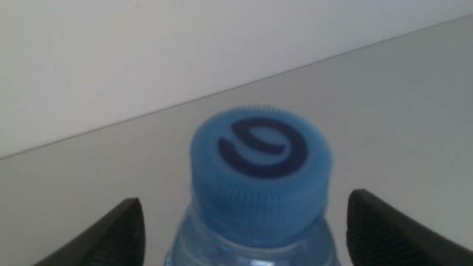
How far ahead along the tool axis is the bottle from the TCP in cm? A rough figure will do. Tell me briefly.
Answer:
About 11 cm.
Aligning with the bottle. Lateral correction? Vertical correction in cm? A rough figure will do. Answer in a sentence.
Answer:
I'd say 1 cm right and 8 cm down.
